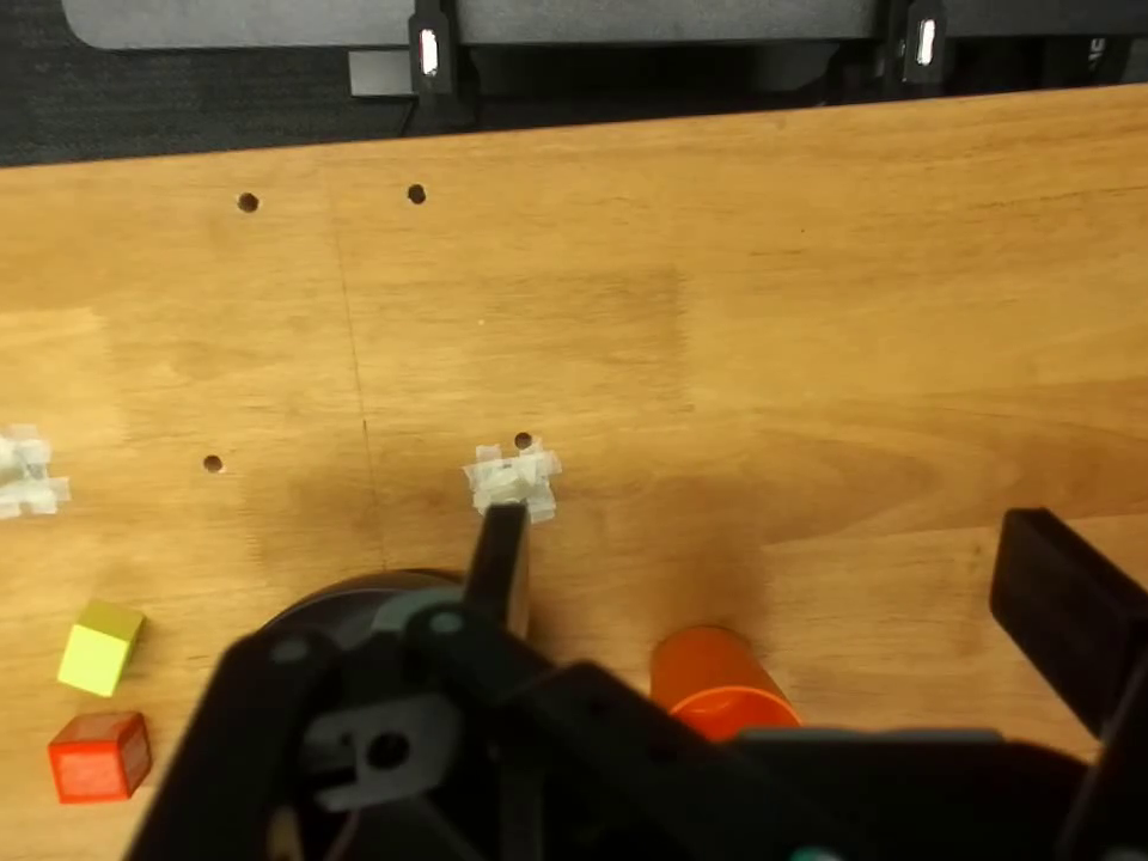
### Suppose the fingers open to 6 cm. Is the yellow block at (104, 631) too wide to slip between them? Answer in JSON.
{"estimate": false}

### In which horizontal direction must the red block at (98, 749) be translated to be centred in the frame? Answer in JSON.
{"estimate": "right"}

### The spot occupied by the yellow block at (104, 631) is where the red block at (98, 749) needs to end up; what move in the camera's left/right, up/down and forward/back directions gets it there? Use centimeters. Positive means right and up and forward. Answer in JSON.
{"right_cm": 1.1, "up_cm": 6.4, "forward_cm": -1.3}

